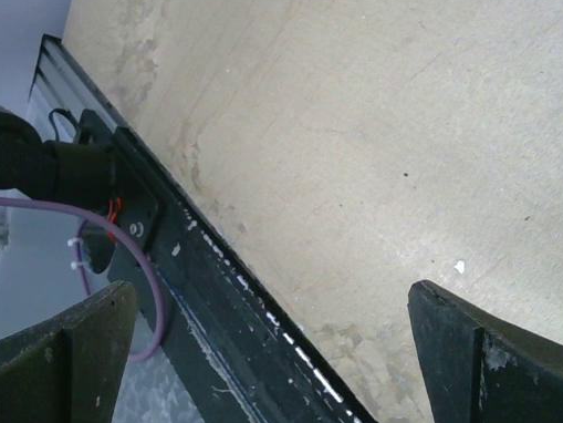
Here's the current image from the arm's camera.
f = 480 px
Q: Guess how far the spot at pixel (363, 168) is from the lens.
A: It's 27.1 centimeters away.
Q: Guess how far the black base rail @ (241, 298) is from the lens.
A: It's 33.7 centimeters away.
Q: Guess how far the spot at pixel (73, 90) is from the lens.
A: It's 57.4 centimeters away.
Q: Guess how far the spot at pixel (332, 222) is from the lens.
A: It's 28.5 centimeters away.
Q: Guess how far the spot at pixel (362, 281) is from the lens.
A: It's 26.7 centimeters away.
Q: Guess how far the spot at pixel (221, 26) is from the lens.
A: It's 37.3 centimeters away.
